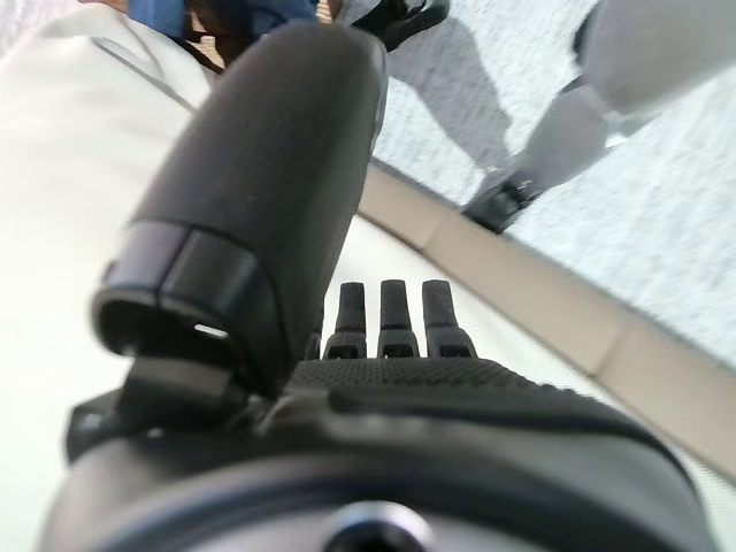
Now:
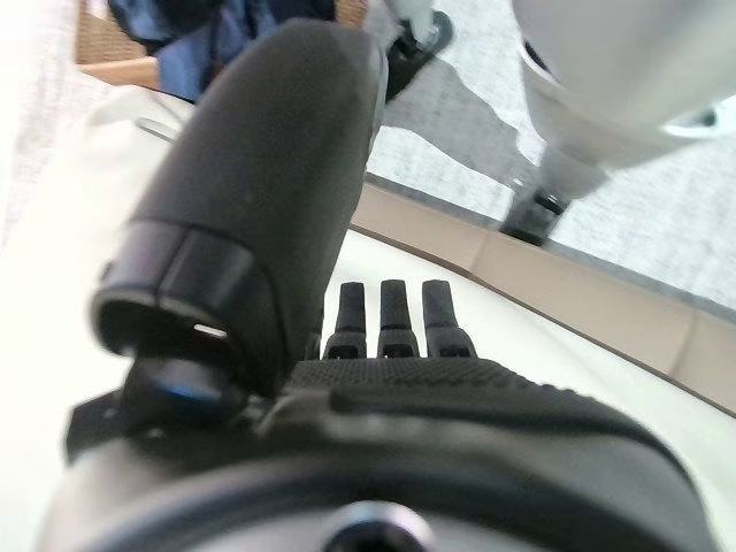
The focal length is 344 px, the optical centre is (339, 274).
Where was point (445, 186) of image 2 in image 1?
[419, 166]
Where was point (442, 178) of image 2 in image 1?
[417, 157]
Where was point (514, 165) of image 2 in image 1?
[492, 151]
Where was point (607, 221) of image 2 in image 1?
[569, 223]
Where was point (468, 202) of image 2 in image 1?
[439, 185]
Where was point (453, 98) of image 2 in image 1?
[443, 71]
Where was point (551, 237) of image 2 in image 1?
[512, 229]
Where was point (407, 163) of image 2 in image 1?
[386, 137]
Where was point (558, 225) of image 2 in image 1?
[520, 219]
